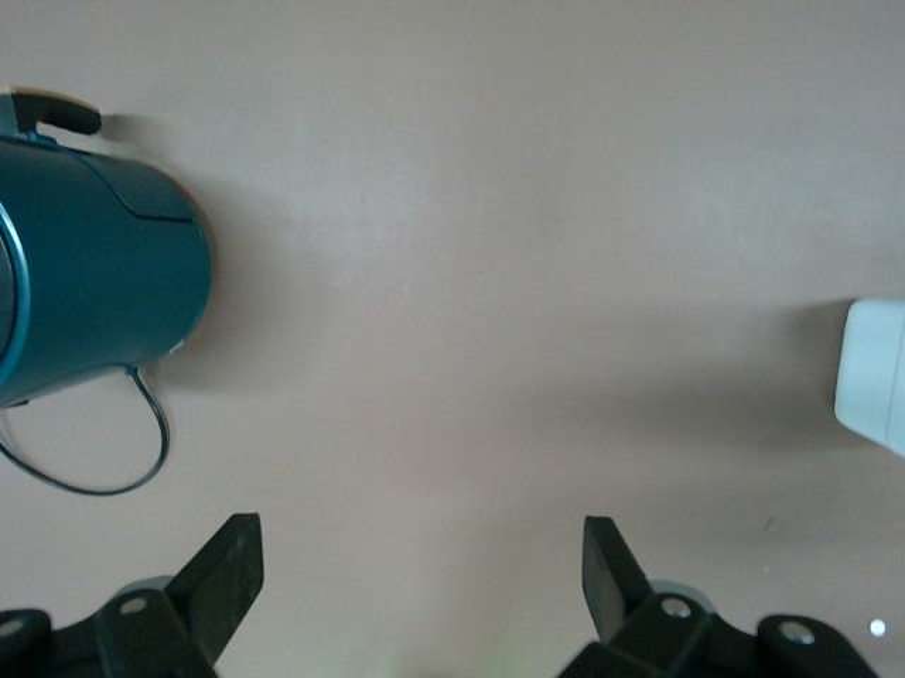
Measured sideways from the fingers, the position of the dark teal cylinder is 277 millimetres left.
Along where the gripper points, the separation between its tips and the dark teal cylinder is 288 millimetres.
